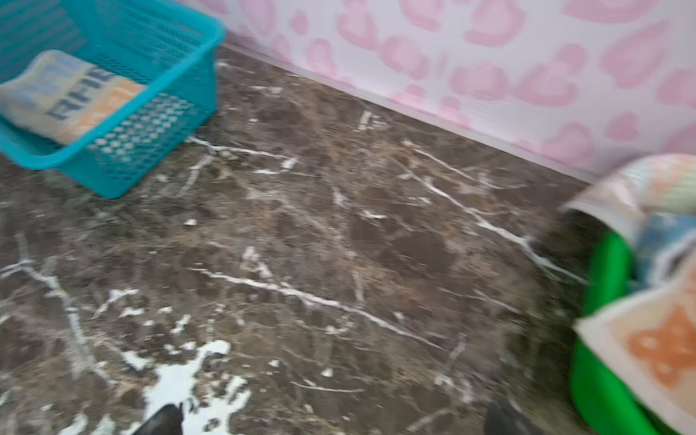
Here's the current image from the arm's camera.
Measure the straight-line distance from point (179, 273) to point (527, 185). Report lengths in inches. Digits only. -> 16.9
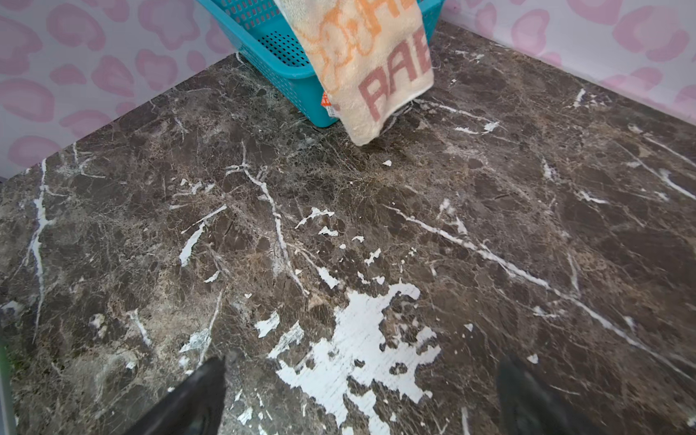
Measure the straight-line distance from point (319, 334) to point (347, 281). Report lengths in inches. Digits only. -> 2.0
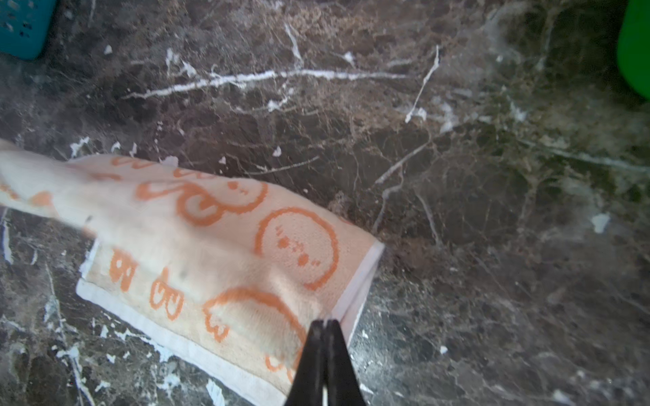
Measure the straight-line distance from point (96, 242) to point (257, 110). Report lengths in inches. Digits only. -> 8.2
